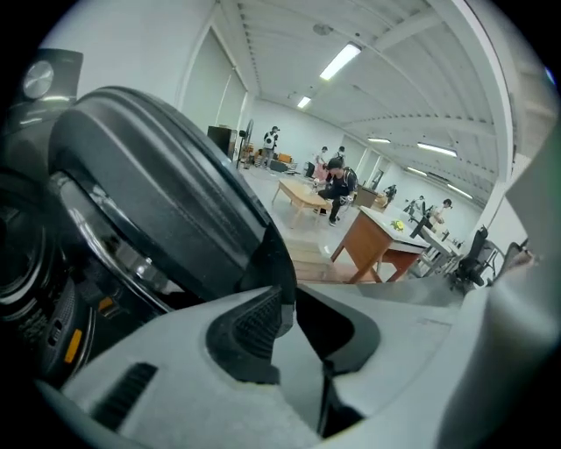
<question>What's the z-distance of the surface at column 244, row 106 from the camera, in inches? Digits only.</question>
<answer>143.9</answer>
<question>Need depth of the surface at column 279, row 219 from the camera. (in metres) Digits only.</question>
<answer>1.960</answer>
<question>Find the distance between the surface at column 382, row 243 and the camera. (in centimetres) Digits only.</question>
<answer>73.5</answer>
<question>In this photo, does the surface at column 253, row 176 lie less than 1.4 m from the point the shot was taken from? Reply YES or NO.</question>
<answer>NO.</answer>
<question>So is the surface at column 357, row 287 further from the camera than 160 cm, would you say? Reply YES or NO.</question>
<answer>NO.</answer>
